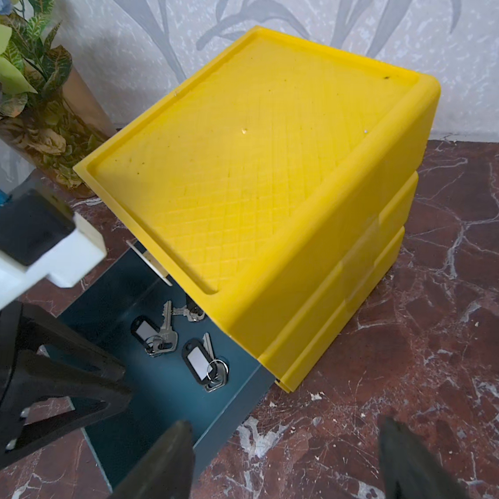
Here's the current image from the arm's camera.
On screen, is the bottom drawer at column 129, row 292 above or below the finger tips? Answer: Above
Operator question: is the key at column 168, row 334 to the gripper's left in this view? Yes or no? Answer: Yes
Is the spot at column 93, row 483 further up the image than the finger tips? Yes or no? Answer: No
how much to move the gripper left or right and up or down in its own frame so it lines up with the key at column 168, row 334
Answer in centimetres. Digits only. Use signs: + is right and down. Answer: [-12.5, 11.2]
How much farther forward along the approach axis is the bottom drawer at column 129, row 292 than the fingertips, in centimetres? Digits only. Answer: 21.6
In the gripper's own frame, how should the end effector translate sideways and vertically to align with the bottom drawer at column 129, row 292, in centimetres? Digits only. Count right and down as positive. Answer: [-17.4, 8.4]
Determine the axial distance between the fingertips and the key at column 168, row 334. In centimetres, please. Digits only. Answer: 18.4
